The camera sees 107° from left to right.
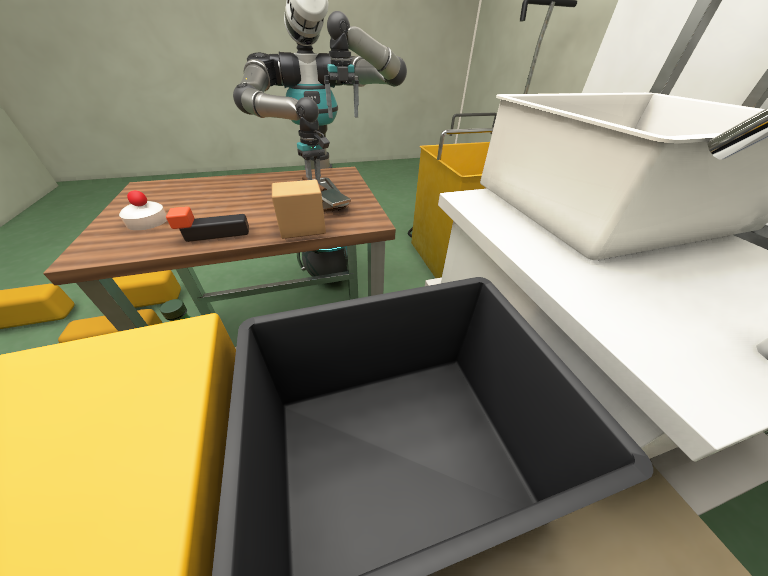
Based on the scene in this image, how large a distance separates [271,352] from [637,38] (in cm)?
166.6

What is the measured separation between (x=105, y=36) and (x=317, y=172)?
320.3cm

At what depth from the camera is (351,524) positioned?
0.39m

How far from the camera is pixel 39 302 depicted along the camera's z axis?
149.0 centimetres

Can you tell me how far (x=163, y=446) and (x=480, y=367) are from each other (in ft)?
1.46

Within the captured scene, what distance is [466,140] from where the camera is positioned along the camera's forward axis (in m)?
3.61

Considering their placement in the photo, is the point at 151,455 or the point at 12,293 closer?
the point at 151,455

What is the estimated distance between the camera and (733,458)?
1.681ft

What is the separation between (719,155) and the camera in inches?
13.20

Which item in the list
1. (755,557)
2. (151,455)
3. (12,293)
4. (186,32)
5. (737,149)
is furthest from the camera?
(186,32)

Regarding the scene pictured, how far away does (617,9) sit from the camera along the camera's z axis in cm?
113.0

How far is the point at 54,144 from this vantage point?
2.85 m

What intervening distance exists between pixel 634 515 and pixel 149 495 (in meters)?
0.60

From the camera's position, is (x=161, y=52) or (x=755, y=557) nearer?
(x=755, y=557)

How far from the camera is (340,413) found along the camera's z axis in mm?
508

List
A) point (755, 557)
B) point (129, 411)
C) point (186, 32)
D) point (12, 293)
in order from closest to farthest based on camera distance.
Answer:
point (129, 411) → point (755, 557) → point (12, 293) → point (186, 32)

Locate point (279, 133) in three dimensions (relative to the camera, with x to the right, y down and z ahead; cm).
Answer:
(-121.5, -179.6, 333.8)

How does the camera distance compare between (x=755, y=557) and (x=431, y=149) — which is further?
(x=431, y=149)

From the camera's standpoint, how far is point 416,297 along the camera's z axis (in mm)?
437

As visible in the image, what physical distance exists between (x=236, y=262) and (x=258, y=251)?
1.41 metres

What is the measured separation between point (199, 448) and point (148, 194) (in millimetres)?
1162

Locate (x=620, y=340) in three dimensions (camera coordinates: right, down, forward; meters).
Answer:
(0.276, 0.061, 0.336)

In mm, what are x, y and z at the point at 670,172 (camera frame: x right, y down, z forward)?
(376, -152, 377)
